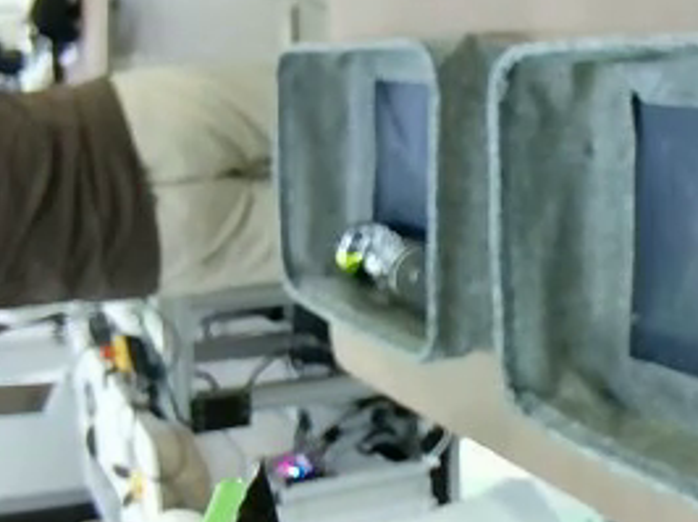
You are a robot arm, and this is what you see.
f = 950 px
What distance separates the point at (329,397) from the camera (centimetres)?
approx. 253.9cm

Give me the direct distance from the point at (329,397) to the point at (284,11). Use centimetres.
approx. 145.8cm

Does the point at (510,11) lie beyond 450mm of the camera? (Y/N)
Y

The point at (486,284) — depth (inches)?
approx. 25.4in

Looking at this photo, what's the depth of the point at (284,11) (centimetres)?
approx. 330.4cm

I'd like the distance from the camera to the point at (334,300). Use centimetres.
approx. 81.7cm

